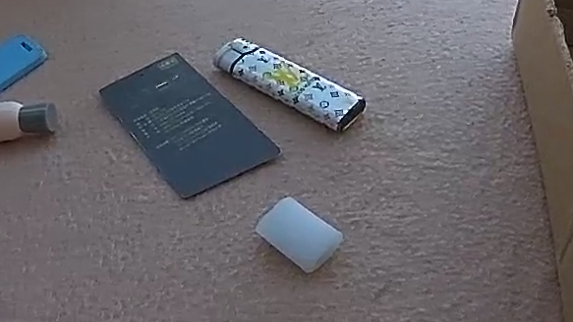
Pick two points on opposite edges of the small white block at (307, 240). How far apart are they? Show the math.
Real span: about 3.1 cm
Edge pixels: (269, 210), (329, 257)
Apparent span = sqrt((329 - 269)^2 + (257 - 210)^2) = 76 px
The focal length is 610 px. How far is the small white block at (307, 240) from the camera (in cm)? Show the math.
Depth = focal length * real span / apparent span = 610 * 3.1 / 76 = 24.9 cm
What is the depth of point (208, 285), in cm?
24.6
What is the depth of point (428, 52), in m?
0.311
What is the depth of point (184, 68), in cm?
31.8
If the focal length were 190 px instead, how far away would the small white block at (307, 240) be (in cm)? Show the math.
Depth = focal length * real span / apparent span = 190 * 3.1 / 76 = 7.8 cm
